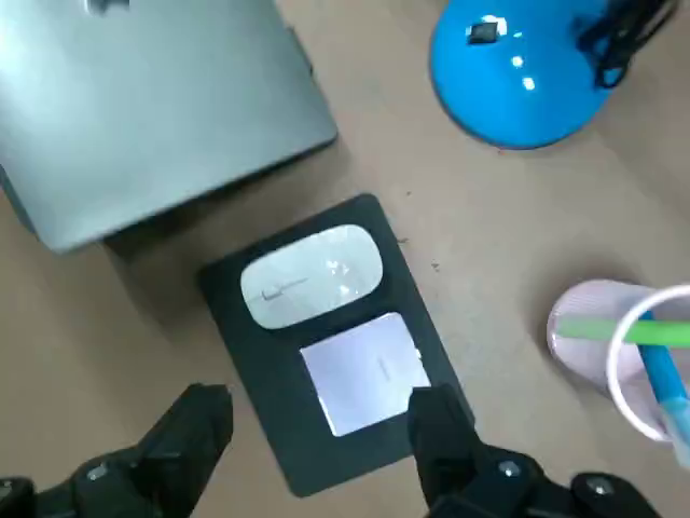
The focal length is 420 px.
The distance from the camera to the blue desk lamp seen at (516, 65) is 0.308 m.
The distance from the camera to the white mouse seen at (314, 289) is 0.309 m.
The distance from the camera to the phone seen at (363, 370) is 0.332 m.
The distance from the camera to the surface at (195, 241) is 0.341 m.
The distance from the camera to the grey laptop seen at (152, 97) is 0.279 m.
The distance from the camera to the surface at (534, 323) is 0.321 m.
